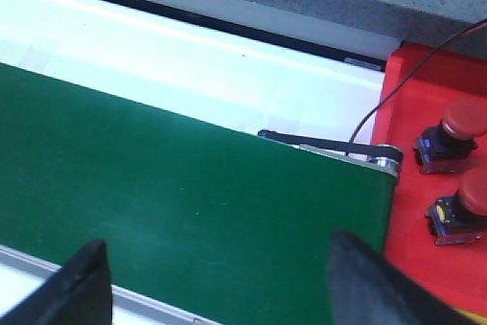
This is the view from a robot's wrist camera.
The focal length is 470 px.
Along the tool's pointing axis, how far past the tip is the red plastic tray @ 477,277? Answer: 23.0 cm
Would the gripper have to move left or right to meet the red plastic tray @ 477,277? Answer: right
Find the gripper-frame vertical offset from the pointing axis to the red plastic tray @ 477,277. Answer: 16.9 cm down
